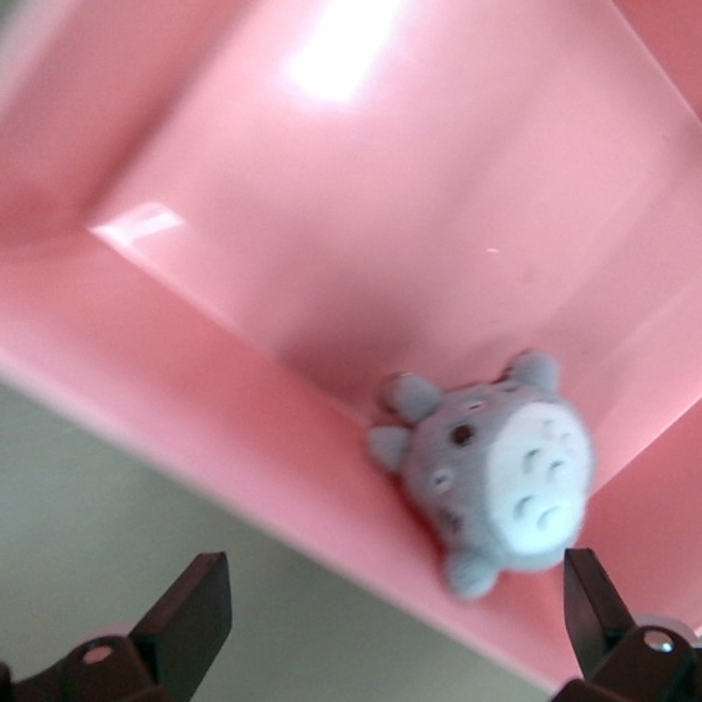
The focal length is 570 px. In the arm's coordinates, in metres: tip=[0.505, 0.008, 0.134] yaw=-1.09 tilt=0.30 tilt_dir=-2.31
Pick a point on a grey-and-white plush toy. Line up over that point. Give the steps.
Grey-and-white plush toy: pixel (492, 459)
Spot straight below the gripper: (381, 365)
Error right in the image ≈ 0.045 m
Error up in the image ≈ -0.021 m
Image right, in the arm's axes = (cos(yaw), sin(yaw)) = (cos(-1.09), sin(-1.09)) = (0.462, -0.887)
Image up, in the arm's axes = (-sin(yaw), cos(yaw)) = (0.887, 0.462)
Move = error right × image right + error up × image up = 0.045 × (0.462, -0.887) + (-0.021) × (0.887, 0.462) = (0.002, -0.050) m
Target = tip + move = (0.505, 0.008) + (0.002, -0.050) = (0.507, -0.042) m
Length of the move = √(0.002² + (-0.050)²) = 0.050 m
Lined up to begin with (within 0.02 m)? 0.050 ≥ 0.02, so no
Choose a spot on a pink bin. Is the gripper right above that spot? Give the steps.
Pink bin: pixel (242, 208)
Spot straight below the gripper: (381, 365)
Error right in the image ≈ -0.058 m
Error up in the image ≈ 0.081 m
Image right, in the arm's axes = (cos(yaw), sin(yaw)) = (cos(-1.09), sin(-1.09)) = (0.462, -0.887)
Image up, in the arm's axes = (-sin(yaw), cos(yaw)) = (0.887, 0.462)
Move = error right × image right + error up × image up = -0.058 × (0.462, -0.887) + 0.081 × (0.887, 0.462) = (0.045, 0.089) m
Target = tip + move = (0.505, 0.008) + (0.045, 0.089) = (0.550, 0.097) m
Length of the move = √(0.045² + 0.089²) = 0.100 m
Lined up (within 0.02 m)? 0.100 ≥ 0.02, so no
